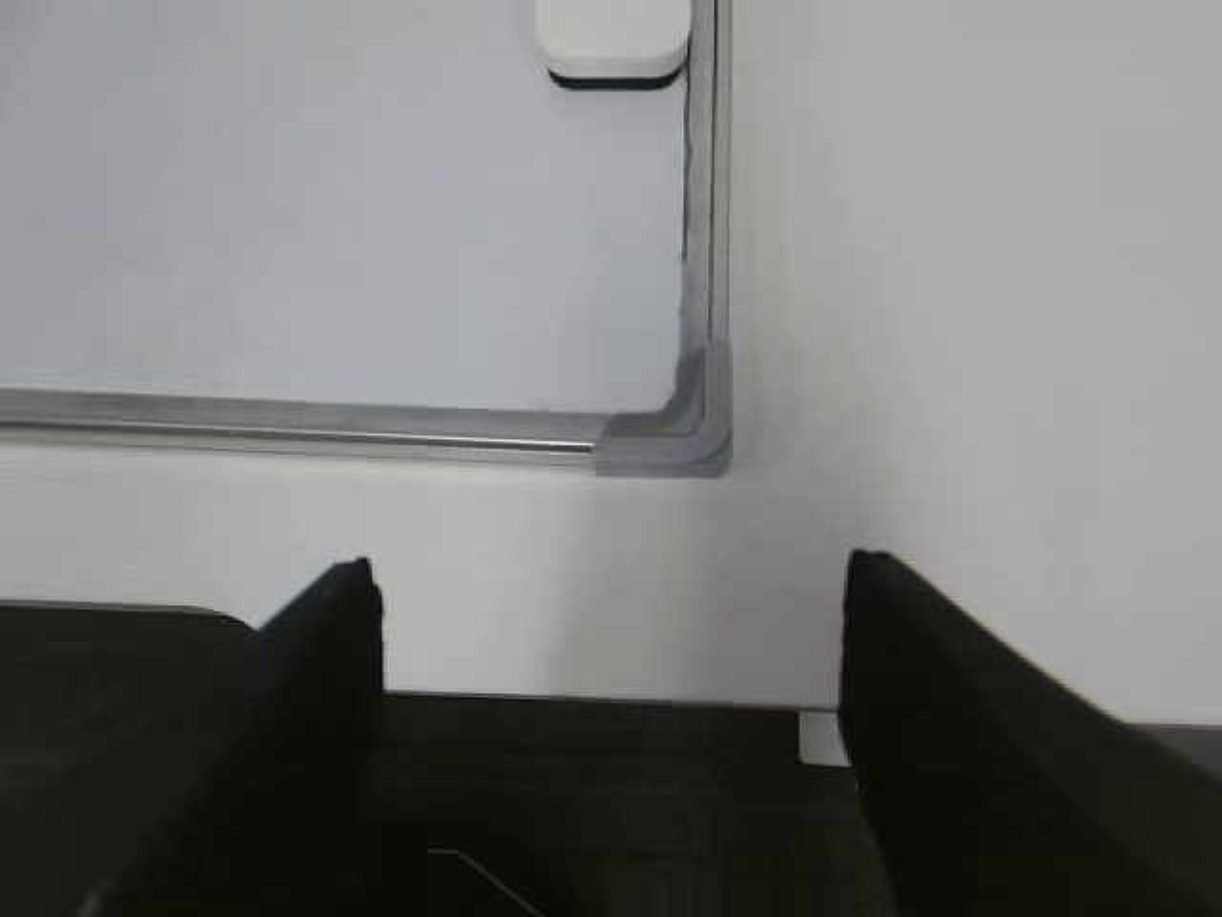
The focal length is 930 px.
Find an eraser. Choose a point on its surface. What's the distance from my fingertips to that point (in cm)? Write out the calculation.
Where the fingertips would meet: pixel (606, 620), depth ≈ 12.1 cm
Eraser: pixel (600, 42), depth ≈ 37.9 cm
Ahead = object depth − fingertip depth = 37.9 − 12.1 = 25.8 cm
Right of the fingertips ≈ -0.5 cm
Down from the fingertips ≈ -17.9 cm
Total distance = √(ahead² + right² + down²) = √(25.8² + (-0.5)² + (-17.9)²) = 31.4 cm
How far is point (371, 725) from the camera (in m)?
0.115
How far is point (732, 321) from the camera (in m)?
0.349
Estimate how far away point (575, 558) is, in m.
0.320
